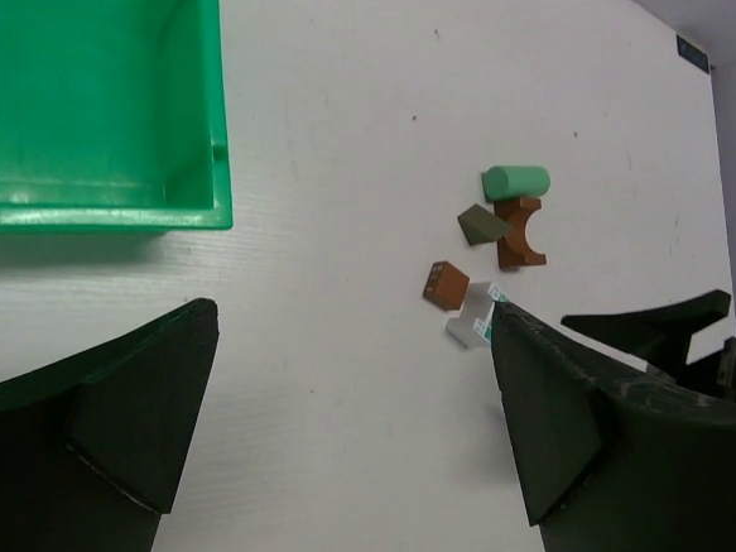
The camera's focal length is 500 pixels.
When laying out callouts, which side of the brown arch block at (514, 252), right or left, is farther from the gripper? right
Would a small pan to the right move the green cylinder at (506, 182) closer to the edge of the picture? no
